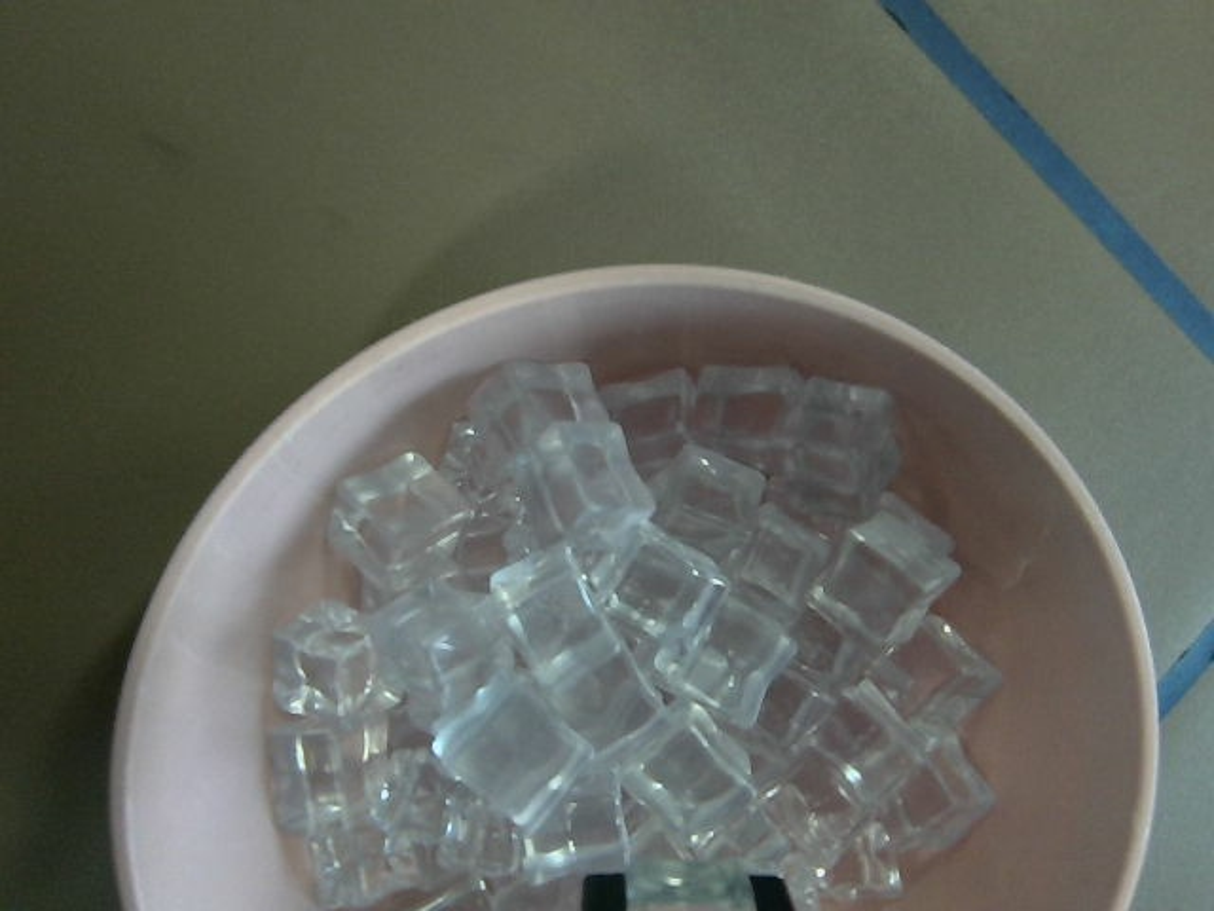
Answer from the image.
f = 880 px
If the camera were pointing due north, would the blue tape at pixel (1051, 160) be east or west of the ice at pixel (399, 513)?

east

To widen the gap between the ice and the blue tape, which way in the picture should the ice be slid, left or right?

left

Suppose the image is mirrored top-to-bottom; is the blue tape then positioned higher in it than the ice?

no

